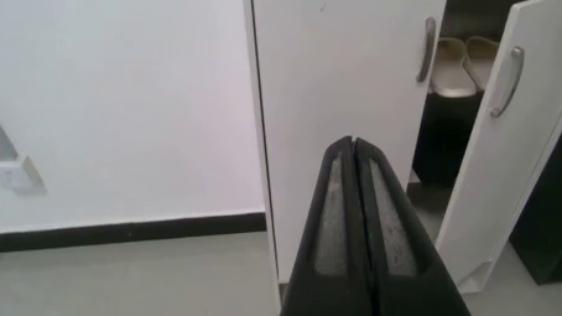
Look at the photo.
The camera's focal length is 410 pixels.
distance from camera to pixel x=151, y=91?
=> approx. 85.9cm
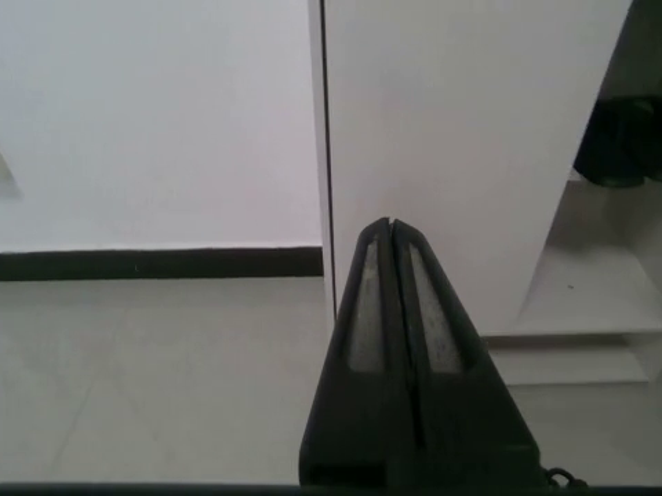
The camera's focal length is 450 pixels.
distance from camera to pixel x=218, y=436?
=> approx. 65.3cm
